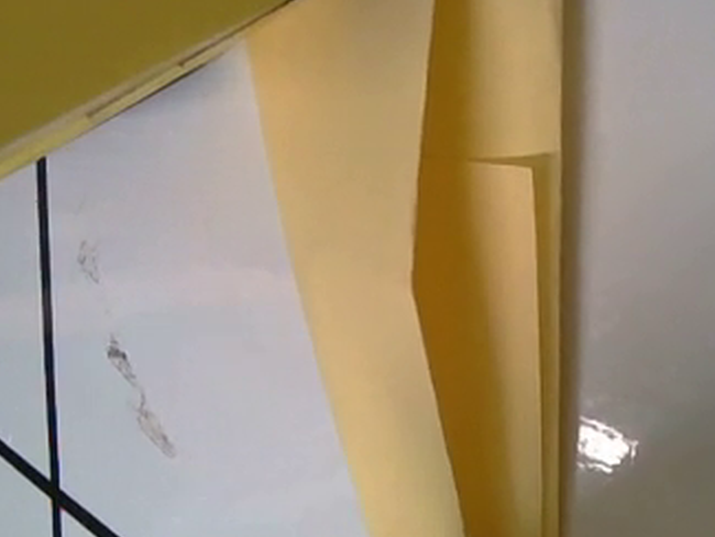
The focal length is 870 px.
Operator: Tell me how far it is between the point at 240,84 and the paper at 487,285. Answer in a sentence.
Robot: The Euclidean distance from the point at 240,84 to the paper at 487,285 measures 46 mm.
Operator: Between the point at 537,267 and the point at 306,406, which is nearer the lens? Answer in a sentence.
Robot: When the point at 306,406 and the point at 537,267 are compared by distance to the camera, the closer is the point at 537,267.
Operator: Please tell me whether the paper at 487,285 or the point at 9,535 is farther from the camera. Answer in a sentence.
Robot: Of the paper at 487,285 and the point at 9,535, the more remote from the camera is the point at 9,535.
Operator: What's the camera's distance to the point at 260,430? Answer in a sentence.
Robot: Relative to the camera, the point at 260,430 sits at a depth of 121 mm.
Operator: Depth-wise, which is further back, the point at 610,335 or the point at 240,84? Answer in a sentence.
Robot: Between the point at 610,335 and the point at 240,84, the object deeper in the scene is the point at 240,84.
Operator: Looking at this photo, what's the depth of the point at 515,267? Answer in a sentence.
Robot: The distance between the lens and the point at 515,267 is 84 mm.
